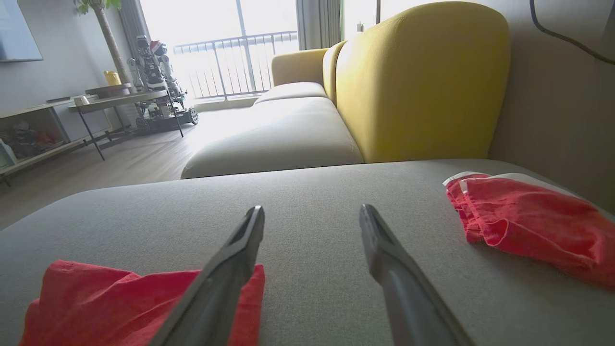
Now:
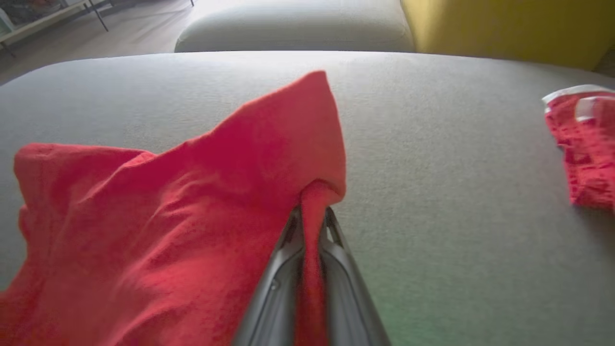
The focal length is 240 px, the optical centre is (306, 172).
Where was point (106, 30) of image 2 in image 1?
[103, 160]
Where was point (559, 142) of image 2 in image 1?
[455, 208]
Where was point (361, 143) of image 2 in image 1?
[334, 225]
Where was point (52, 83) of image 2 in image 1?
[91, 209]
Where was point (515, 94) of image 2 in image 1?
[428, 183]
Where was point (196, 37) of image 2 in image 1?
[200, 166]
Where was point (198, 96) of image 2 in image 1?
[218, 209]
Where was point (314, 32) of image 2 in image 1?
[291, 155]
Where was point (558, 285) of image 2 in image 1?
[464, 289]
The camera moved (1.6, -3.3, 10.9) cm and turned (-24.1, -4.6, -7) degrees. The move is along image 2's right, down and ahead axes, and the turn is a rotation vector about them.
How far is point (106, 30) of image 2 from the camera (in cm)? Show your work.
In image 1: (103, 160)
Lens distortion: too large to triangulate
Depth by eye ≈ 171.7 cm
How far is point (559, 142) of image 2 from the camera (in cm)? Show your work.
In image 1: (455, 208)
Lens distortion: too large to triangulate
Depth by eye ≈ 19.4 cm
